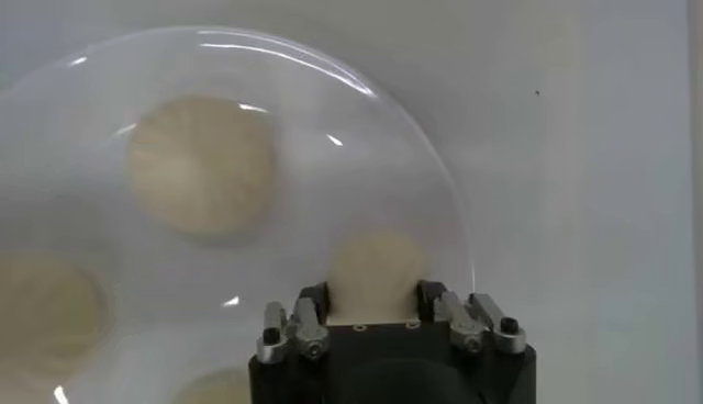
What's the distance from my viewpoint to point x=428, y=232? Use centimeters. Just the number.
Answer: 26.4
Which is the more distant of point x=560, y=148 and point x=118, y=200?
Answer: point x=560, y=148
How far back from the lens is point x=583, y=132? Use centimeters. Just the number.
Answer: 30.1
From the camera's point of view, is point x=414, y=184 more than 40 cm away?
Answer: No
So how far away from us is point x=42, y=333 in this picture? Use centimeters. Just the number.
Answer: 20.6
